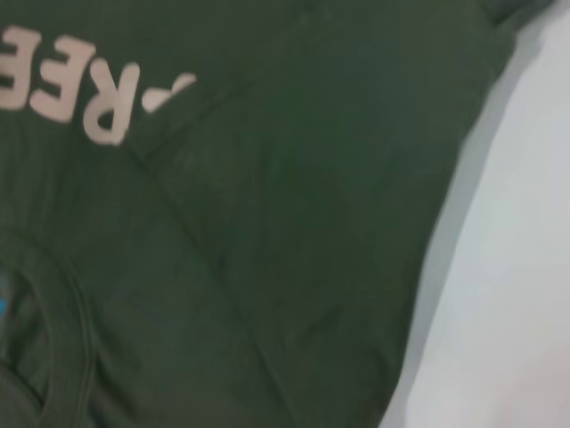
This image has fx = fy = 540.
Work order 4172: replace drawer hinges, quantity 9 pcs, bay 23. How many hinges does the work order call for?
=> The work order calls for 9 pcs.
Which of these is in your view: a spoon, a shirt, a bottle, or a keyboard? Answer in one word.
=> Shirt
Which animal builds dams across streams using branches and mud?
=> A beaver
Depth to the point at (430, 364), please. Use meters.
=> The point at (430, 364) sits about 0.262 meters away.
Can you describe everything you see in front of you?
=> I see a dark green garment, which looks like a T-shirt, spread out on a plain white surface. Pale, light-coloured letters are printed on it and appear upside down near the left edge. Part of a curved collar shows at the lower left.
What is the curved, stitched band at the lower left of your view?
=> The garment's collar
